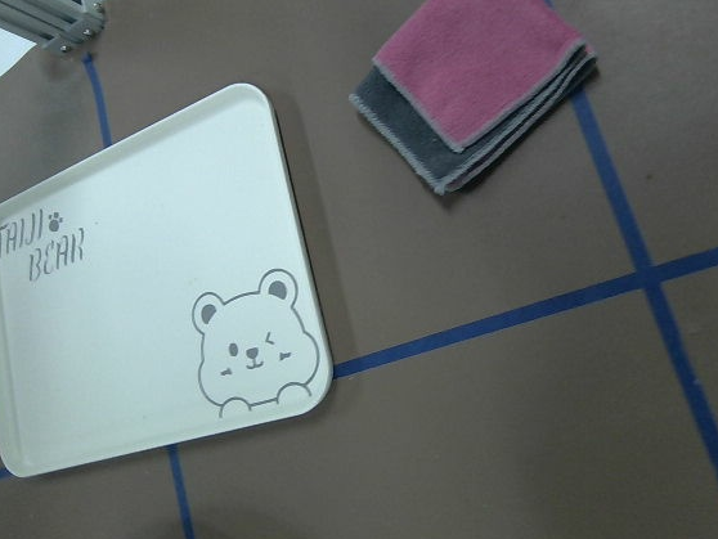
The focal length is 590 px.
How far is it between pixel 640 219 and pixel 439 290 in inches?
5.20

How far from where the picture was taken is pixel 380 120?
1.367 ft

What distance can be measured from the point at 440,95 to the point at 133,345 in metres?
0.335

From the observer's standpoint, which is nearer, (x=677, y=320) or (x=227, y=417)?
(x=677, y=320)

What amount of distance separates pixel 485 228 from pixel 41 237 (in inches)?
17.27

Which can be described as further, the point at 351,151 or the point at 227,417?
the point at 227,417

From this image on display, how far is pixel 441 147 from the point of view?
394mm

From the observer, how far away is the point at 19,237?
23.70 inches

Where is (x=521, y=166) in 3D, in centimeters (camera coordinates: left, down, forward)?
(-10.5, -6.7, 37.9)

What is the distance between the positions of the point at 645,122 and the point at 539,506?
241 millimetres

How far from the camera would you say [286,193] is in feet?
1.494

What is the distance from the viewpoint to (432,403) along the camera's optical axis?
1.308ft

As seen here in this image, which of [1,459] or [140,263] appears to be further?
[1,459]

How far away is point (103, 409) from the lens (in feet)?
1.751

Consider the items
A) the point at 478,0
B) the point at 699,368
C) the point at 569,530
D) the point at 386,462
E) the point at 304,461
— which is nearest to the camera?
the point at 699,368

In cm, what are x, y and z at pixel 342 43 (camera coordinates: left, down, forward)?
(1.2, -17.1, 44.6)

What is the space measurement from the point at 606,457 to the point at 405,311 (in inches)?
6.03

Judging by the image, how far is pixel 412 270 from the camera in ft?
1.345

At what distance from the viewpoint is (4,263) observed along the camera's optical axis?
2.006 feet

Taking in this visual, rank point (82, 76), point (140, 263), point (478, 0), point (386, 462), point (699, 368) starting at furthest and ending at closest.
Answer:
point (82, 76) → point (140, 263) → point (386, 462) → point (478, 0) → point (699, 368)

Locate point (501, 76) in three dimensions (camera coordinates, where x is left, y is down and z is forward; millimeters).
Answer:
(-91, -124, 375)

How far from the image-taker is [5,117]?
0.627 m

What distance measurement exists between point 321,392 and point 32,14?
1.386ft
